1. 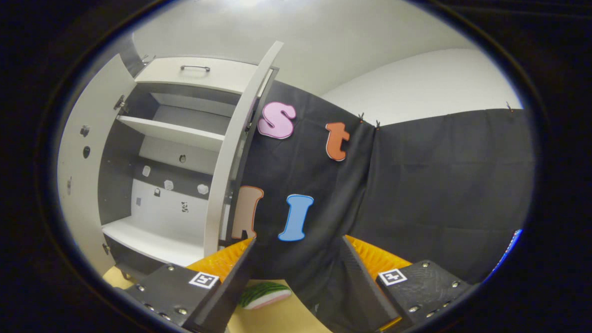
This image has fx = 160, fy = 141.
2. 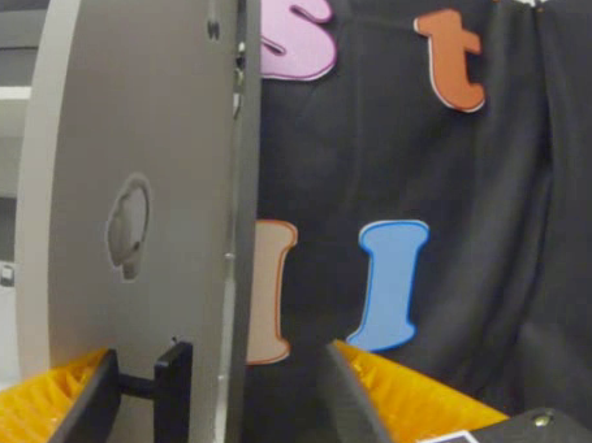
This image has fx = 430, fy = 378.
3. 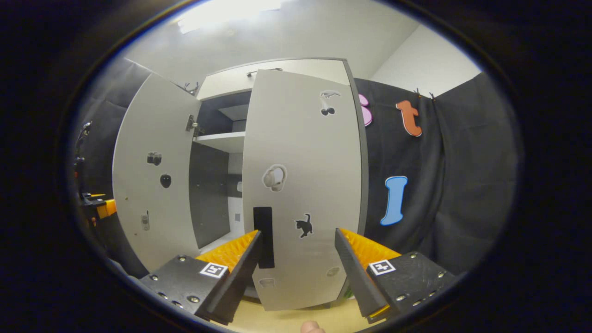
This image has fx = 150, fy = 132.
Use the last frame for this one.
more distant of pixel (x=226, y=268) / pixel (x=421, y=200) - pixel (x=421, y=200)
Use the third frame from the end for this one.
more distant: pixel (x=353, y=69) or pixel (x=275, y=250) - pixel (x=353, y=69)
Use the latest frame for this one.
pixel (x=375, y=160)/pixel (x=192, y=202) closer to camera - pixel (x=192, y=202)
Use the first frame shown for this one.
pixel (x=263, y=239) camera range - 33.5 in
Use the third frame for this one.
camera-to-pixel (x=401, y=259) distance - 2.5 in
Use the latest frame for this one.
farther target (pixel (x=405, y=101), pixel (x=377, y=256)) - pixel (x=405, y=101)
